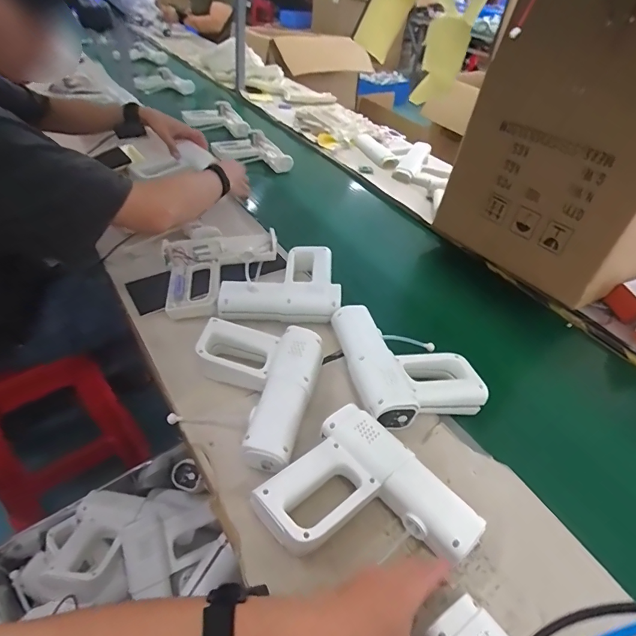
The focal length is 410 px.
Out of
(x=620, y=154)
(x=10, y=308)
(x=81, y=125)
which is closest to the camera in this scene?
(x=620, y=154)

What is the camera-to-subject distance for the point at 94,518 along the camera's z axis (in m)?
0.725

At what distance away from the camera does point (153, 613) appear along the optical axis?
0.336 meters

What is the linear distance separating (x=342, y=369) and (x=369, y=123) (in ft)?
4.091

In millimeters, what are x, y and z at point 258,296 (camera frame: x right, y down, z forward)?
(-103, -38, 700)

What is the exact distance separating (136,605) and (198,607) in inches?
2.10

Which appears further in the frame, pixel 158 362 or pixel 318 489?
pixel 158 362

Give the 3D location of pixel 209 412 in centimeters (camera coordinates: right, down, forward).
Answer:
(-15.3, 13.4, 57.7)

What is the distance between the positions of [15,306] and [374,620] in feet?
2.911

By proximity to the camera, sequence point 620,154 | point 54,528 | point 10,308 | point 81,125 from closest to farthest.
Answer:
1. point 620,154
2. point 54,528
3. point 10,308
4. point 81,125

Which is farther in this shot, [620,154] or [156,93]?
[156,93]

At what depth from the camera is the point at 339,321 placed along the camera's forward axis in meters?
0.674

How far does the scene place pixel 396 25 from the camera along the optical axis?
0.447 metres

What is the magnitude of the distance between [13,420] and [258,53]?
7.066 ft

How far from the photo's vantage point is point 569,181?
71.7 cm

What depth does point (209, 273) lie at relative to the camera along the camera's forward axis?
30.62 inches

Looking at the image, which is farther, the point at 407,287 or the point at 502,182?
the point at 407,287

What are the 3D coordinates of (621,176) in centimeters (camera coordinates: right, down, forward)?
(49.2, -22.9, 66.0)

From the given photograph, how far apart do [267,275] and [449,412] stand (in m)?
0.439

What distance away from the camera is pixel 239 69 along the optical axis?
1887 millimetres

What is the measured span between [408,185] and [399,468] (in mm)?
973

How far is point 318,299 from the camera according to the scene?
0.703 m

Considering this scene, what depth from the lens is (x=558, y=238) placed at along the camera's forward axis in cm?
75.7
